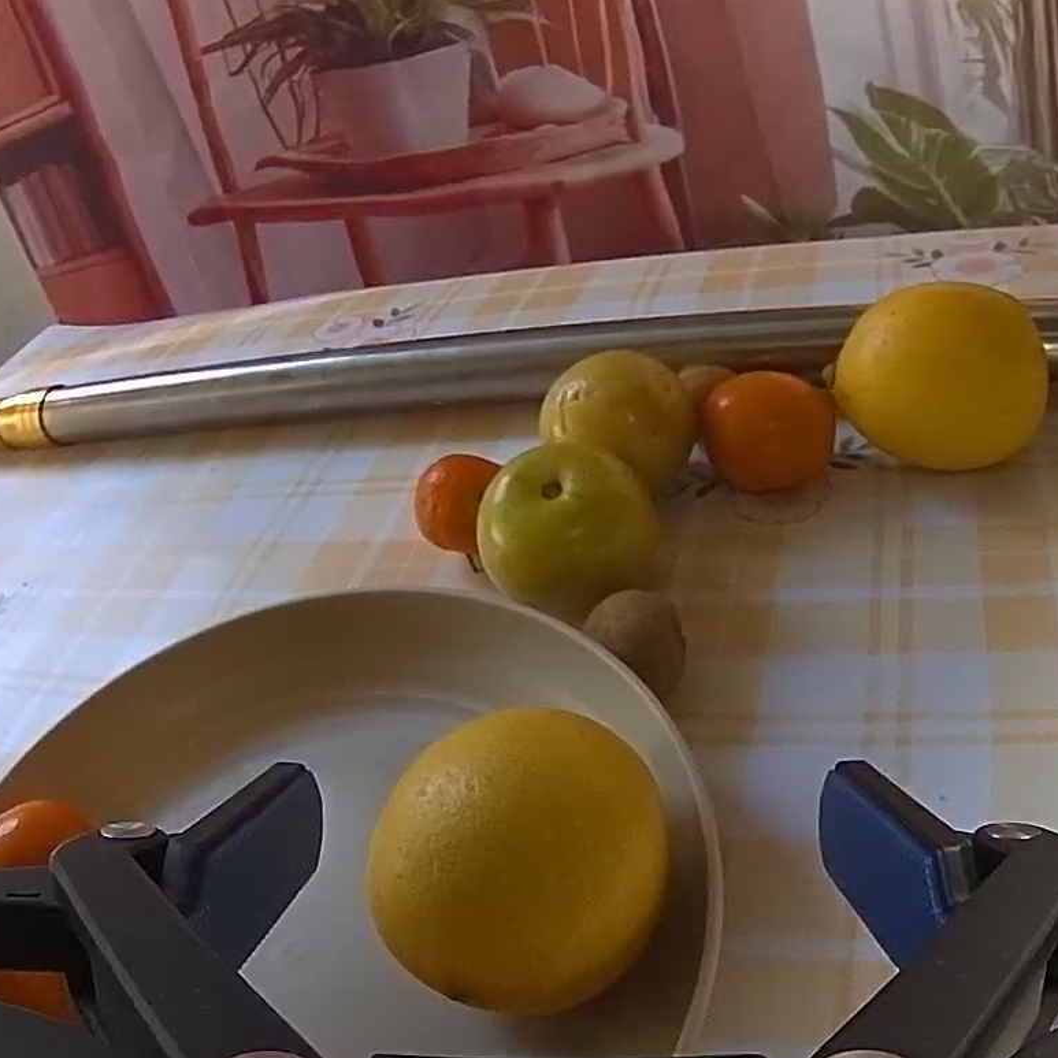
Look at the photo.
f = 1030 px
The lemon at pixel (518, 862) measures 5.4 cm across.
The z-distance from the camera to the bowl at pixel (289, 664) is 27.0 cm.
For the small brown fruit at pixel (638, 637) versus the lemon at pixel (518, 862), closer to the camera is the lemon.
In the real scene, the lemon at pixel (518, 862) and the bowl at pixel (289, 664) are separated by 12.6 cm, point to point.
